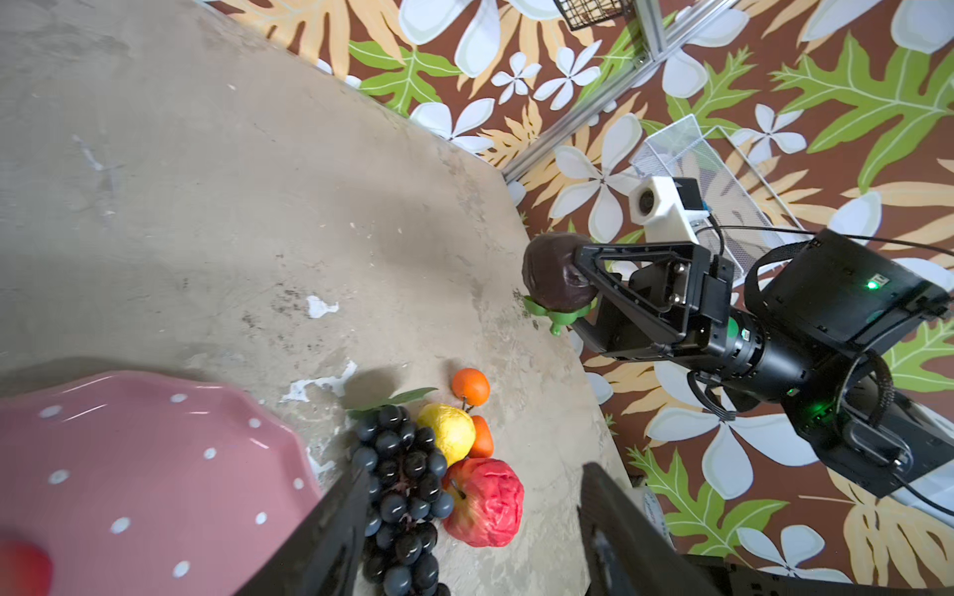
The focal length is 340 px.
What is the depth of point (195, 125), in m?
0.288
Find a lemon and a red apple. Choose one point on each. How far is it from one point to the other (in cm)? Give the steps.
Lemon: pixel (452, 423), depth ≈ 30.1 cm
Red apple: pixel (482, 483), depth ≈ 28.8 cm
Gap in the image plane ≈ 5.1 cm
Depth gap = 30.1 - 28.8 = 1.3 cm
Distance = sqrt(gap in the image plane^2 + depth gap^2) = sqrt(5.1^2 + 1.3^2) = 5.3 cm
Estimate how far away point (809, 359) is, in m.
0.244
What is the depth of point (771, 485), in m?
0.574
